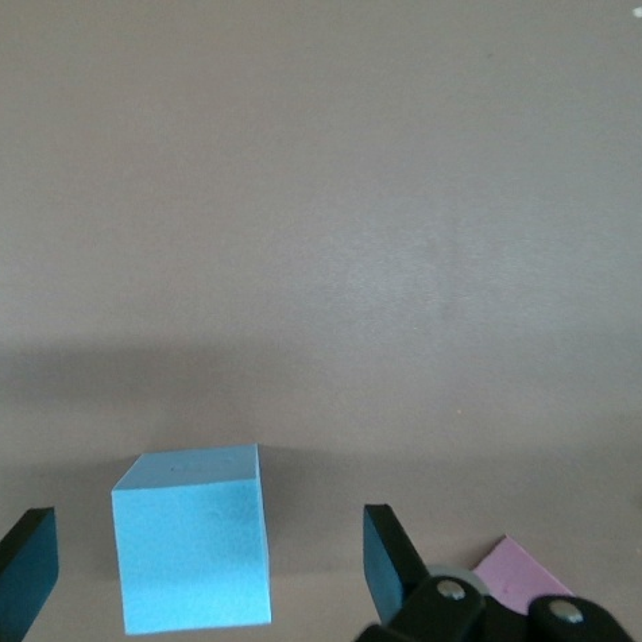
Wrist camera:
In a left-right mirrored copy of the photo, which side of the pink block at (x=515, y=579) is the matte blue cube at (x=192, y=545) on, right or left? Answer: right
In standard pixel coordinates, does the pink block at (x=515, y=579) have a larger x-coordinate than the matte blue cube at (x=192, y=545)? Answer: yes
